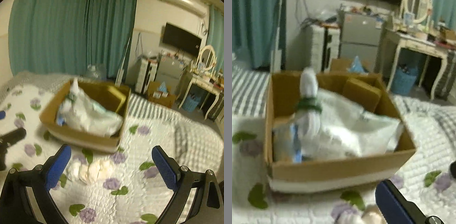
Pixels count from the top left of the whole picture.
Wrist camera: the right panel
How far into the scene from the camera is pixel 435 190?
0.954ft

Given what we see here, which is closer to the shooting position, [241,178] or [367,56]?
[241,178]

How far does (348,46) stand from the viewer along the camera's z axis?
1682mm

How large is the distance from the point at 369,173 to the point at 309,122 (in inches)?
4.03

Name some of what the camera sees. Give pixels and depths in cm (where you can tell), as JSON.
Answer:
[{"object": "green band", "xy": [309, 106]}, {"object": "cardboard box", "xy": [338, 166], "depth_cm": 20.1}, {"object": "dressing table", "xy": [420, 43], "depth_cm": 176.3}]

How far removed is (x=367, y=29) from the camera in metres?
1.643

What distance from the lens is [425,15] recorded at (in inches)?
74.86

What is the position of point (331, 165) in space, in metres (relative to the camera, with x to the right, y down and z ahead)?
(-0.013, 0.057, 0.195)

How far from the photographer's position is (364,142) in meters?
0.261

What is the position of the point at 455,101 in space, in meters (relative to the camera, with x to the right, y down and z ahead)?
(1.547, -0.171, 2.230)

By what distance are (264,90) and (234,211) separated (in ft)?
0.896

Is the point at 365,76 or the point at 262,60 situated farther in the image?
the point at 262,60

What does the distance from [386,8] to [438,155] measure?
6.549ft

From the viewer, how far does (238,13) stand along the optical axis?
59.79 inches

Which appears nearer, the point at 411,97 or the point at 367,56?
the point at 367,56

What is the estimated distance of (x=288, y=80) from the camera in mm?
301

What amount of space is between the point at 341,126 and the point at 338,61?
59.50 inches

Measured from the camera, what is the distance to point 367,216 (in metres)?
0.228
